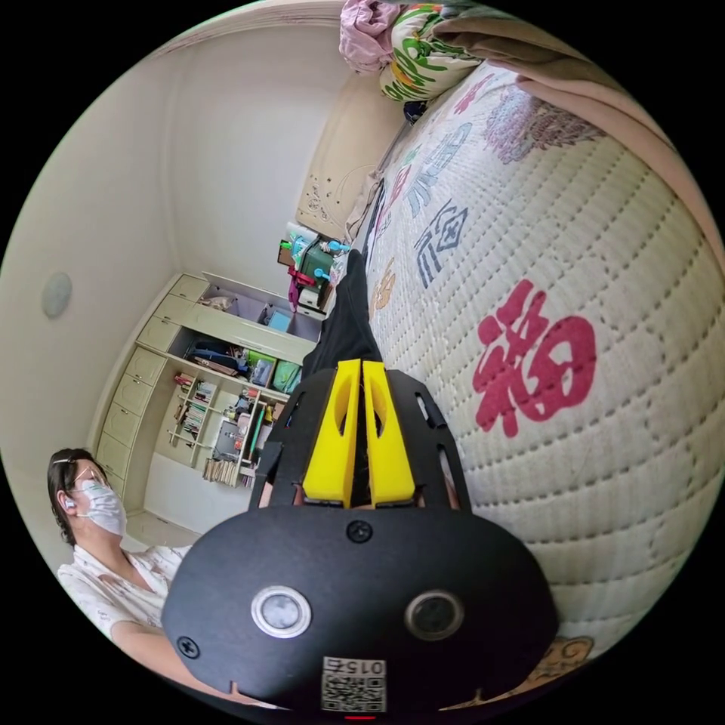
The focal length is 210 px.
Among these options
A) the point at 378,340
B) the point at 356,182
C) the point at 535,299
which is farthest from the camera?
the point at 356,182

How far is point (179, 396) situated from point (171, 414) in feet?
1.05

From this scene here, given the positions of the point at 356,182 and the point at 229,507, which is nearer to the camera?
the point at 356,182

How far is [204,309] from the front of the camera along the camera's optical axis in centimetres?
272.6

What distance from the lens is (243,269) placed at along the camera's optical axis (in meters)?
2.73

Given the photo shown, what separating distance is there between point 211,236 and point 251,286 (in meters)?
1.01

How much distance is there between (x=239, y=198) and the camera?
183.5 centimetres

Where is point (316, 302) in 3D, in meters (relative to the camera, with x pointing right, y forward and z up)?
(-0.488, 2.553, 0.870)

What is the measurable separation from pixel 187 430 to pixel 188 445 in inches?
9.01

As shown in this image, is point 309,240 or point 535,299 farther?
point 309,240

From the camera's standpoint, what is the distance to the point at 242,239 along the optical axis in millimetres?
2328

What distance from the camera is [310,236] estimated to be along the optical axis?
2.17 m

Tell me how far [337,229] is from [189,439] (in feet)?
11.32

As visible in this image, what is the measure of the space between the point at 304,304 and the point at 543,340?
2789 mm

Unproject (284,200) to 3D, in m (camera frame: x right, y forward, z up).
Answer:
(-0.837, 1.913, 2.006)

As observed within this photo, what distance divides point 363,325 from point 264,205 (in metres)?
2.77

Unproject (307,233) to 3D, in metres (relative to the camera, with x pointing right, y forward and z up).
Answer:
(-0.565, 2.152, 1.627)

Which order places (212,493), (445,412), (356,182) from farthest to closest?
(212,493), (356,182), (445,412)

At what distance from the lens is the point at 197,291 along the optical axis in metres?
2.74

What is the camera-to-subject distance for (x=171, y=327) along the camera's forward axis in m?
2.37

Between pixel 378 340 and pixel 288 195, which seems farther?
pixel 288 195

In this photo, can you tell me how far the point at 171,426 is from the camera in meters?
2.41

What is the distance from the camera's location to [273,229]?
2228 mm
